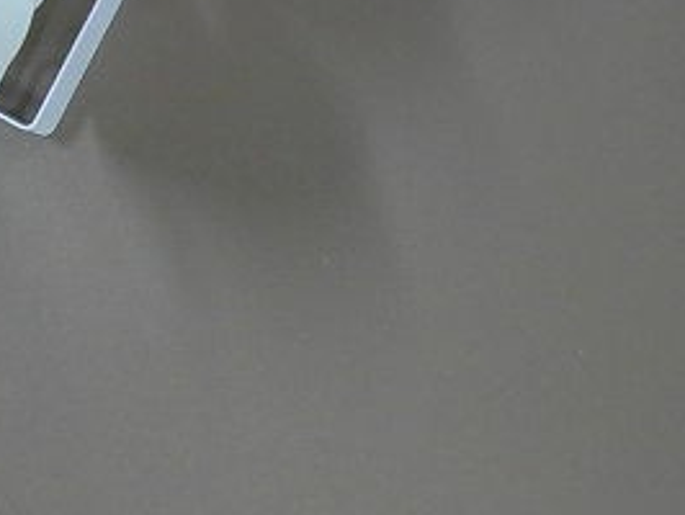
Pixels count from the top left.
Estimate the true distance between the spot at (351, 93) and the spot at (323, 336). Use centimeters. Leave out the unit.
9.1
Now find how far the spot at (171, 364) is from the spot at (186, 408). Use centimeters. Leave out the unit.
1.8
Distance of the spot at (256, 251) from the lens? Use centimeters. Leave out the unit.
45.6
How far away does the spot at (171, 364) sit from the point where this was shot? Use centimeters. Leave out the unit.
46.2
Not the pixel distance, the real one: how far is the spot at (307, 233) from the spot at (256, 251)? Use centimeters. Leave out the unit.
2.1
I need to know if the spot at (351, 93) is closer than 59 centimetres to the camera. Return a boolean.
True
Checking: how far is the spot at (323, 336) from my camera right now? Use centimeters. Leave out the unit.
44.5
